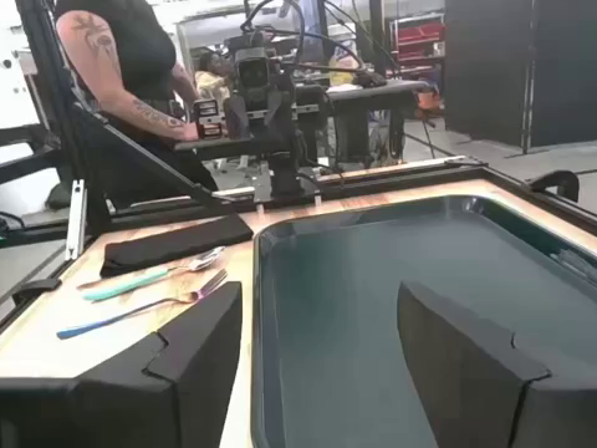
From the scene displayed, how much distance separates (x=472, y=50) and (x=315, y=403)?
155.75 inches

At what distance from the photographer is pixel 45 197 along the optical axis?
11.381 ft

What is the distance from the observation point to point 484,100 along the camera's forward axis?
11.672 feet

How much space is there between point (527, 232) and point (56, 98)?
746 mm

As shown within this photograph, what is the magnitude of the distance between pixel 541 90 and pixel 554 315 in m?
3.314

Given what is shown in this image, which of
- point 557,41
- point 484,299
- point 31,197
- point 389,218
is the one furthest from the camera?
point 31,197

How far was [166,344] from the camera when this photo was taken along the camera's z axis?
0.227 feet

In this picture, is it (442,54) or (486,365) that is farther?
(442,54)

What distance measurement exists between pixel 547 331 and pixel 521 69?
3354 mm

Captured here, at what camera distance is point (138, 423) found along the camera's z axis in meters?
0.046

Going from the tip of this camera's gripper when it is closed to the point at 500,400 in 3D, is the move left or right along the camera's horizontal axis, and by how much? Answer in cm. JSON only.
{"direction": "right", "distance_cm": 2.6}

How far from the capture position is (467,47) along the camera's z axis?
363.3cm

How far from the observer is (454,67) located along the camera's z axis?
3857 millimetres

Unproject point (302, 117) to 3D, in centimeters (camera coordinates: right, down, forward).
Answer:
(0.6, -15.8, 60.7)

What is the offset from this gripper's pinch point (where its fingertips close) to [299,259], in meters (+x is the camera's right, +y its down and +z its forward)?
(-0.006, 0.027, 0.430)

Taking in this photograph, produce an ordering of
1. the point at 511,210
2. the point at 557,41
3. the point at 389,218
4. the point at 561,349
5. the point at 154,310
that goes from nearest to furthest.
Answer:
the point at 561,349 → the point at 154,310 → the point at 511,210 → the point at 389,218 → the point at 557,41

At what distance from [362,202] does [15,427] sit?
71.9 cm

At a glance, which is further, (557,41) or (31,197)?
(31,197)

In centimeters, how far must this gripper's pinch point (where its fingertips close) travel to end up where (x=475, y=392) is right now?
4.6

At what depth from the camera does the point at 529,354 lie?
6.8 cm

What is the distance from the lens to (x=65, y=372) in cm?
37.8

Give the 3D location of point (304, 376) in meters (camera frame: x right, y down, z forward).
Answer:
(0.004, 0.127, 0.338)

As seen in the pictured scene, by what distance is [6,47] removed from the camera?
3137 millimetres

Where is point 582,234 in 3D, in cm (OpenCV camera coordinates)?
(35.0, 1.3, 51.3)

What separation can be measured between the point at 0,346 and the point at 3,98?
3.582 metres

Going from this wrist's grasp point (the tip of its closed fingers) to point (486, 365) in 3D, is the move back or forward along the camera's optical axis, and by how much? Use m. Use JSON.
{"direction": "back", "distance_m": 0.041}

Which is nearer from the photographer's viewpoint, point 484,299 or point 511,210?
point 484,299
